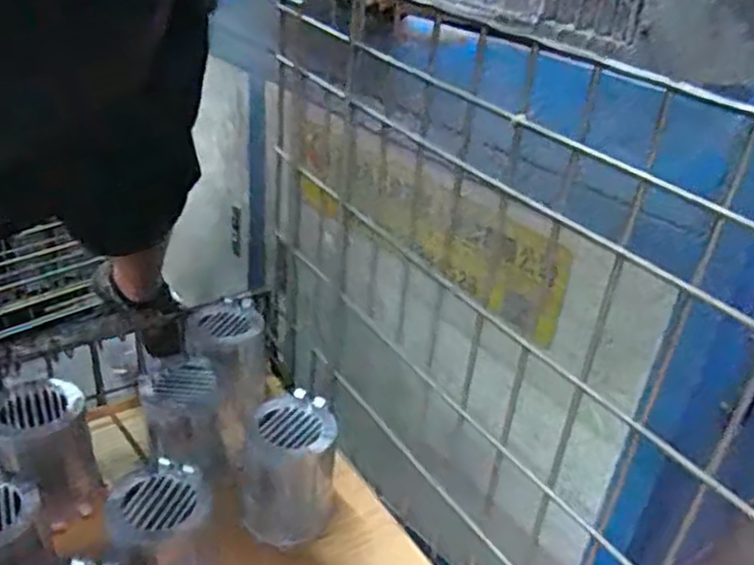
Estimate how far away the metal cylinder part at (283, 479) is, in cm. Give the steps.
Edge pixels: (295, 389), (286, 550)
Actual size ≈ 15.6 cm
Size in the image = sqrt((295 - 286)^2 + (550 - 389)^2) = 161 px
Focal length ≈ 720 px
Distance = focal length * actual size / size in the image = 720 * 15.6 / 161 = 69.8 cm
